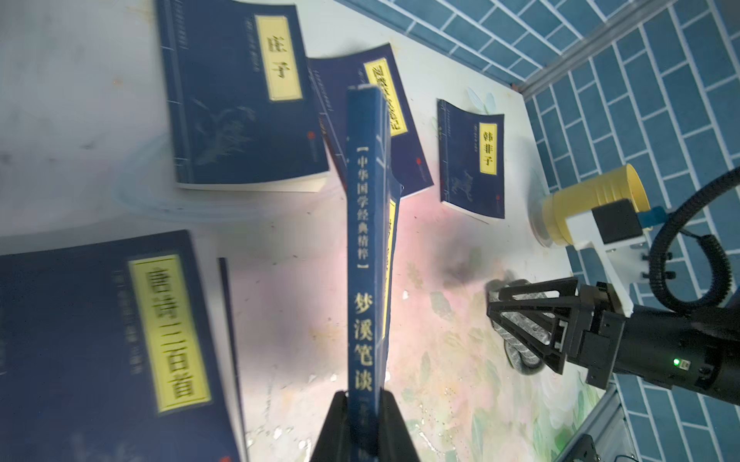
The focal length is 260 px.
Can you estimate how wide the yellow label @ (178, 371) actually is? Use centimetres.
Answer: approx. 3.0 cm
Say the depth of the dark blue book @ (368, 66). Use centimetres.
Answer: approx. 33.1 cm
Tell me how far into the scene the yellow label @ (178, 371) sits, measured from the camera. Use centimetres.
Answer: approx. 16.5 cm
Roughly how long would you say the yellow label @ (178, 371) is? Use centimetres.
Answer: approx. 9.0 cm
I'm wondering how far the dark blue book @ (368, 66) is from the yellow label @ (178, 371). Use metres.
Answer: approx. 0.357 m
